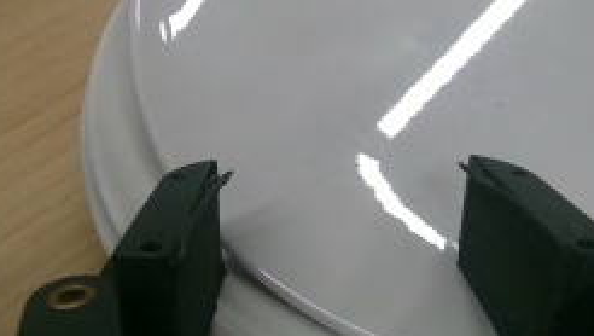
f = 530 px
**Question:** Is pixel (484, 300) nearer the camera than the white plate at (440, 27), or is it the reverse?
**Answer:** The nearer one is pixel (484, 300).

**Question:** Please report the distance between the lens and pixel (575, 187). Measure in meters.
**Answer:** It's 0.107 meters away.

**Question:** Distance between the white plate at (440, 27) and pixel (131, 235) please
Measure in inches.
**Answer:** approx 4.4 inches

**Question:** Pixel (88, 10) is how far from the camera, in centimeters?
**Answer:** Estimated at 19.6 centimeters.

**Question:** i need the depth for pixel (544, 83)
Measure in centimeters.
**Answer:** 13.1 centimeters from the camera.

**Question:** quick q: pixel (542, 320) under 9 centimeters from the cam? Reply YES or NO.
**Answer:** YES.

